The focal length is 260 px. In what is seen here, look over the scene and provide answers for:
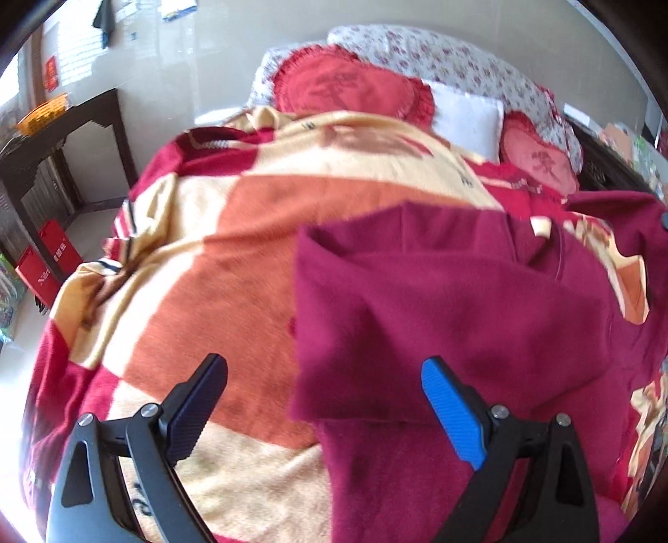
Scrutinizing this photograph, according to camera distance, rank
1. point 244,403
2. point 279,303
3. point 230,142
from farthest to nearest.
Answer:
point 230,142
point 279,303
point 244,403

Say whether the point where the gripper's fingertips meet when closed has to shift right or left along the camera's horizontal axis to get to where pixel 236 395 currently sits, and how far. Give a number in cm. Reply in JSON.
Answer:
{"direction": "left", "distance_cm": 5.5}

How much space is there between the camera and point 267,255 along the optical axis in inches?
8.14

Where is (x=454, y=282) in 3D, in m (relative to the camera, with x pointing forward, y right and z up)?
(0.167, 0.094, 0.002)

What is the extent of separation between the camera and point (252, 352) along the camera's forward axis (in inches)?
6.45

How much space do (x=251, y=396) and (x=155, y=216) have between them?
208 millimetres

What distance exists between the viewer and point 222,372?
0.340 ft

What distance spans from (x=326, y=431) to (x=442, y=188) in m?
0.259

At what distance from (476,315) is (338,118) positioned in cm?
33.6

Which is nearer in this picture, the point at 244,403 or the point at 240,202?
the point at 244,403

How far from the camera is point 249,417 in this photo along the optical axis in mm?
143

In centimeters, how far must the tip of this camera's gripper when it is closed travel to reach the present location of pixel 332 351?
1.3

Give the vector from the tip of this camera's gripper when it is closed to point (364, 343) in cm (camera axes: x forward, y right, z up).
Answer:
(1.7, 2.5, 0.0)

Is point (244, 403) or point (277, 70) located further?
point (277, 70)

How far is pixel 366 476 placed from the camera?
0.384 feet

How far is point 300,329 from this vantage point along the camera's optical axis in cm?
15.5

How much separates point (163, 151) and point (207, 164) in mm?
90

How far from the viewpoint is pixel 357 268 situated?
0.558ft

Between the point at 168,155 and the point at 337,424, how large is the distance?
0.360 meters

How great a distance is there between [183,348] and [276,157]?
0.248 metres

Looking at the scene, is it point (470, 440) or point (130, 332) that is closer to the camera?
point (470, 440)

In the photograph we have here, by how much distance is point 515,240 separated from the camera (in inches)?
7.01

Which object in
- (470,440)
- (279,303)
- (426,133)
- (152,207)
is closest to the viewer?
(470,440)

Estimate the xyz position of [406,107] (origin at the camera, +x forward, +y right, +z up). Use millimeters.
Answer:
(496, 207, 441)

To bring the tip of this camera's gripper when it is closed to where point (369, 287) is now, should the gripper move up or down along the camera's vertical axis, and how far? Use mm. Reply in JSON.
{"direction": "up", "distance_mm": 33}

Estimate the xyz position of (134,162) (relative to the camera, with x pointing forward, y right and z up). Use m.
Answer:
(1.130, -1.172, 0.767)

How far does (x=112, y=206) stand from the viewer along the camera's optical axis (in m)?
1.263
